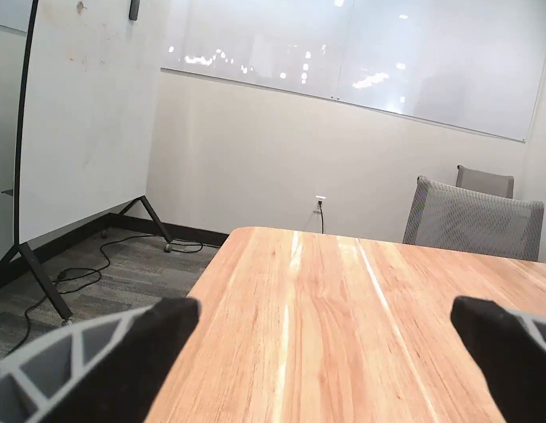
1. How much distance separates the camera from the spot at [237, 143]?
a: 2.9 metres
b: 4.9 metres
a
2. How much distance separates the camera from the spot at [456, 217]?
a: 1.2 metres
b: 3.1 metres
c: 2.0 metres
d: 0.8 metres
a
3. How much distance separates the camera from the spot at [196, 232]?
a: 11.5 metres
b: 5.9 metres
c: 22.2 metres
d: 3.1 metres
d
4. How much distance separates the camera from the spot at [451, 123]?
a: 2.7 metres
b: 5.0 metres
a
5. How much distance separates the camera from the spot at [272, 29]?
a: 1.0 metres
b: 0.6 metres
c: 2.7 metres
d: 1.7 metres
c
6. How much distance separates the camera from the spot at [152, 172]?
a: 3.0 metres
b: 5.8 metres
a
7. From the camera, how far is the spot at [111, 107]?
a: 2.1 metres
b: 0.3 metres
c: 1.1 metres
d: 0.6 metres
a
